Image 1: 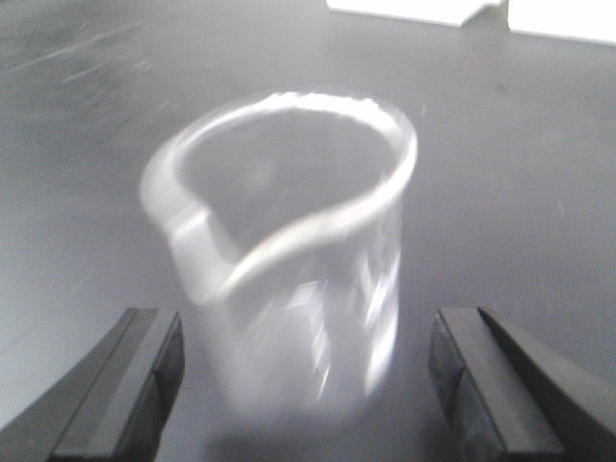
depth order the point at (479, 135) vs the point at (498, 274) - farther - The point at (479, 135).
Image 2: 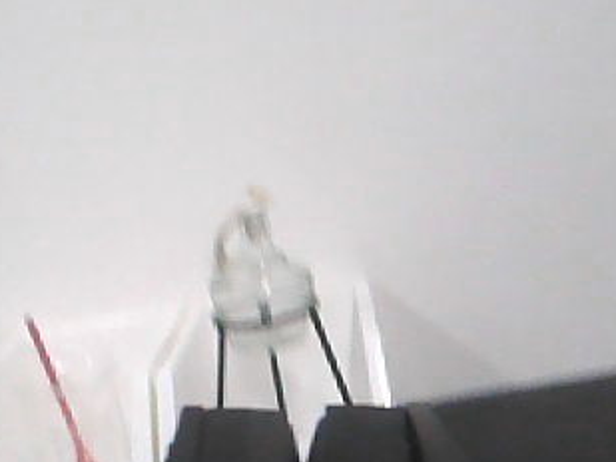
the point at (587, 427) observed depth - 74 cm.
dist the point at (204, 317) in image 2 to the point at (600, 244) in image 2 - 35 cm.
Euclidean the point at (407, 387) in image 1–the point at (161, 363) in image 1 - 7 cm.
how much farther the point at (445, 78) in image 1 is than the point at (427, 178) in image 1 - 11 cm.
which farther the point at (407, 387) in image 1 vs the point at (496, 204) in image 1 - The point at (496, 204) in image 1.
